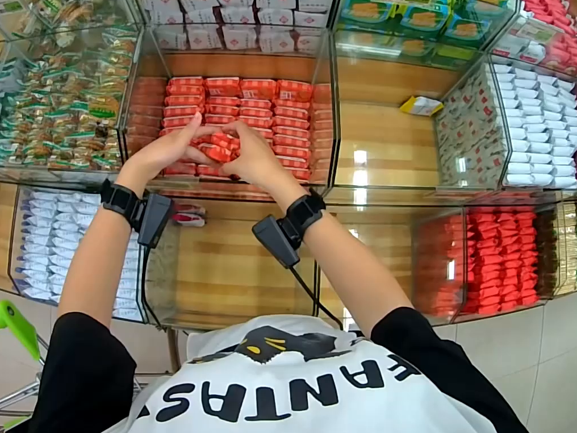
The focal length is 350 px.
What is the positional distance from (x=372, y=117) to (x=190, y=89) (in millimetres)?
393

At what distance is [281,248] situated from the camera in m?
0.432

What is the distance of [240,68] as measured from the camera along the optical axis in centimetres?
63.2

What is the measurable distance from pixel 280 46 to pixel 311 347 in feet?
1.489

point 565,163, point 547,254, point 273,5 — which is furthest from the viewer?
point 547,254

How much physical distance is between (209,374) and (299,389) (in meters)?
0.073

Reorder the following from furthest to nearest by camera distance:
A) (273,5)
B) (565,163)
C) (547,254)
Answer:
(547,254)
(565,163)
(273,5)

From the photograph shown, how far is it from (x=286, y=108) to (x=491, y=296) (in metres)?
0.606

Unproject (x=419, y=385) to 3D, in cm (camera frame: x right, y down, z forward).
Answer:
(10.3, 13.5, 23.6)

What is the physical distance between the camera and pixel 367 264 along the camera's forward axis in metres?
0.378

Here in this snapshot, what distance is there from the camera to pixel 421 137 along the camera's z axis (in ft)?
2.334

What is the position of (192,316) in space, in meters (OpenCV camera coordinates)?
(-0.225, 0.248, 0.799)

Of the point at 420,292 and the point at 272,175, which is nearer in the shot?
the point at 272,175

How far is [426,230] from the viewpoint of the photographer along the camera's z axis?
80.1 centimetres

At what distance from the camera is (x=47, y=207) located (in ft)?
1.927

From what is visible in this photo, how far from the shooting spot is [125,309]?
23.00 inches

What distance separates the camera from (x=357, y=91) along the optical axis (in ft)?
2.545

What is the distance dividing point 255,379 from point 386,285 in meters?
0.176

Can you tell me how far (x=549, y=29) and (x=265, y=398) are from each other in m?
0.667

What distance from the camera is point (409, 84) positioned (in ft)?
2.475

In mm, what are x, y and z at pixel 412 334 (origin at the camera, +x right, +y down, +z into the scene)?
(117, 114, 303)
